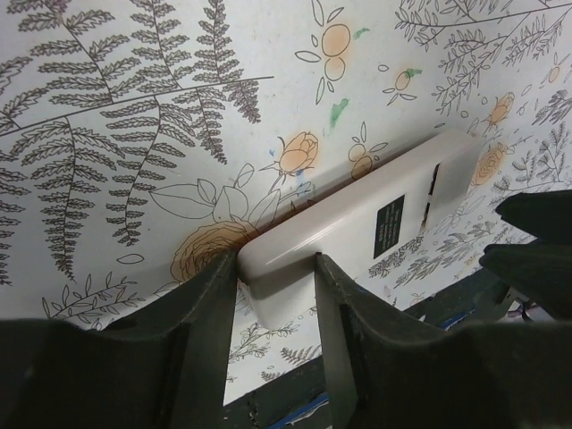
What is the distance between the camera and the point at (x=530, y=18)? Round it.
0.17 meters from the camera.
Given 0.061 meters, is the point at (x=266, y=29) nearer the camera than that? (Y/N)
N
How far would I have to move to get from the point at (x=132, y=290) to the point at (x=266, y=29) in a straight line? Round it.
Best guess: 0.11 meters.
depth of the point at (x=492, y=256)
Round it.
Maybe 0.14 meters.
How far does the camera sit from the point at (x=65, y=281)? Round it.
Close to 0.12 meters.
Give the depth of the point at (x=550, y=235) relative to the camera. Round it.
It's about 0.16 meters away.
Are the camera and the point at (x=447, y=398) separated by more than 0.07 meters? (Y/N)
N
